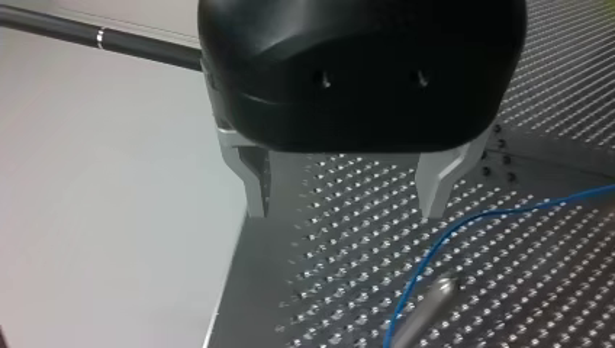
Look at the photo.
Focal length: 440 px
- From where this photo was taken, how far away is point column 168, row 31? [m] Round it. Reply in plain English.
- Point column 168, row 31 sits 0.63 m from the camera.
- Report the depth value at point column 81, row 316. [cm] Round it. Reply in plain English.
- Along the camera's viewing axis, point column 81, row 316 is 32 cm out.
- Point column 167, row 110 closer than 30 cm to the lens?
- no
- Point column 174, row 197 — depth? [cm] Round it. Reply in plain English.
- The z-distance from the camera to point column 174, row 197 is 41 cm.
